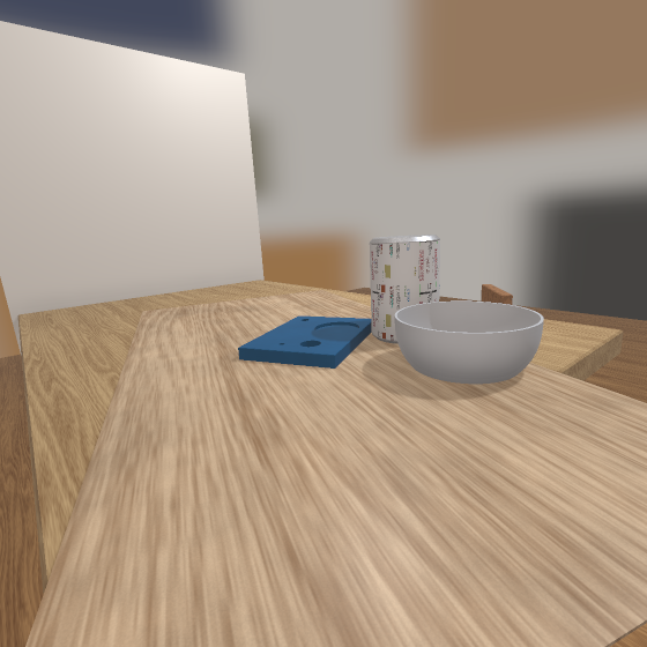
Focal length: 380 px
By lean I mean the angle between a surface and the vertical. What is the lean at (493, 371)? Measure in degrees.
Approximately 26 deg
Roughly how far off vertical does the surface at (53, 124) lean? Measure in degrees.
Approximately 0 deg
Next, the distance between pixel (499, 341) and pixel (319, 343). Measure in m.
Approximately 0.17 m
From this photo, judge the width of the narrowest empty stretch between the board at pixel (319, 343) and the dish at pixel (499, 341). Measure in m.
Approximately 0.05 m
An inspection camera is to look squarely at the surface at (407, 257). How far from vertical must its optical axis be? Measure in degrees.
Approximately 90 deg
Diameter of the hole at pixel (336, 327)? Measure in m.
Approximately 0.05 m
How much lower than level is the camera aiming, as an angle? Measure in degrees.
Approximately 14 deg
